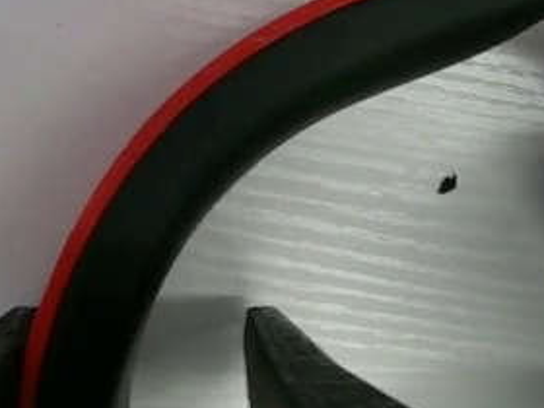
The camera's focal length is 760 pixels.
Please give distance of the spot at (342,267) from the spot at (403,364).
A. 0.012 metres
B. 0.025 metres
B

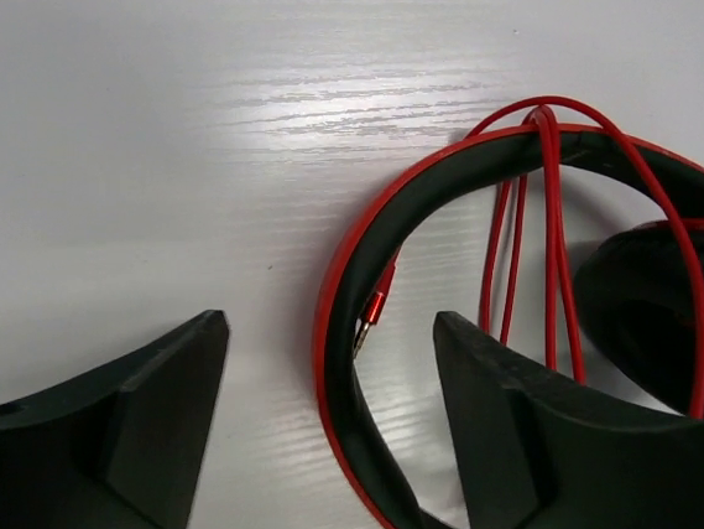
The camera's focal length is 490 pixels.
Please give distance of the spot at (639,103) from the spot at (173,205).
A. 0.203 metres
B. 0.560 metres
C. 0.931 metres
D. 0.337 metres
A

